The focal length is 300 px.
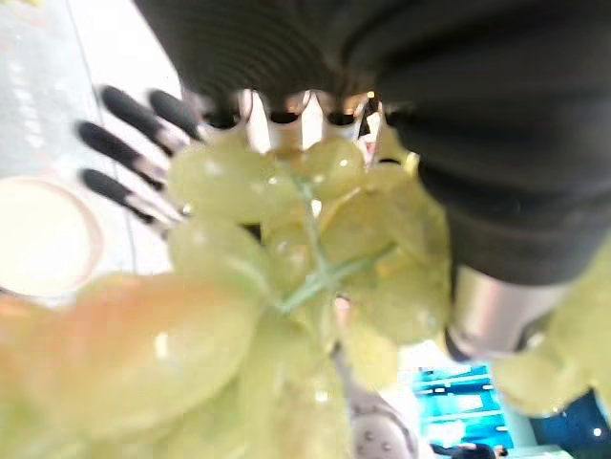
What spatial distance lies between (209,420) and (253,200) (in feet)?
0.192

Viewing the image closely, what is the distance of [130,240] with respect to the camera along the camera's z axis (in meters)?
0.630

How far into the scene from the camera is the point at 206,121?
9.0 cm

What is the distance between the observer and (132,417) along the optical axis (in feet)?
0.197

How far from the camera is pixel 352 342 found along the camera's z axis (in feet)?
0.342

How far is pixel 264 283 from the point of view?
0.280 ft

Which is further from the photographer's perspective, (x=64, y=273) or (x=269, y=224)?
(x=64, y=273)

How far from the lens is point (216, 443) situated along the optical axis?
0.072 metres

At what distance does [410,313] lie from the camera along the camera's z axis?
3.30 inches

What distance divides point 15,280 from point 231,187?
522 mm

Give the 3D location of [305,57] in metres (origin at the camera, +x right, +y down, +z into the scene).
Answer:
(-0.001, -0.040, 0.064)

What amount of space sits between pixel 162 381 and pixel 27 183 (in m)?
0.602

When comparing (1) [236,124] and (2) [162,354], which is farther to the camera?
(1) [236,124]

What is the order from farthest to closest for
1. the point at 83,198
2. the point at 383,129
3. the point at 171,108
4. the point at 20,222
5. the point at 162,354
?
the point at 83,198 → the point at 20,222 → the point at 171,108 → the point at 383,129 → the point at 162,354

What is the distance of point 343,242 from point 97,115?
29.55 inches

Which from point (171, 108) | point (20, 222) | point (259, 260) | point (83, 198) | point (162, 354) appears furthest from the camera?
point (83, 198)

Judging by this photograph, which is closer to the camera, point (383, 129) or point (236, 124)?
point (236, 124)

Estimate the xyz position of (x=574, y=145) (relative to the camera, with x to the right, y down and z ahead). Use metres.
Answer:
(0.037, -0.014, 0.042)

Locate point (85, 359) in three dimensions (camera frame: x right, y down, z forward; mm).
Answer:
(-41, 20, 55)

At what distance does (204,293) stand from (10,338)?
0.034m

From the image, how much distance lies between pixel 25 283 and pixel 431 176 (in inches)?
22.70

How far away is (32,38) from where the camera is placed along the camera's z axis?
0.547 m

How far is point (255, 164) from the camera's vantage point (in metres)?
0.088
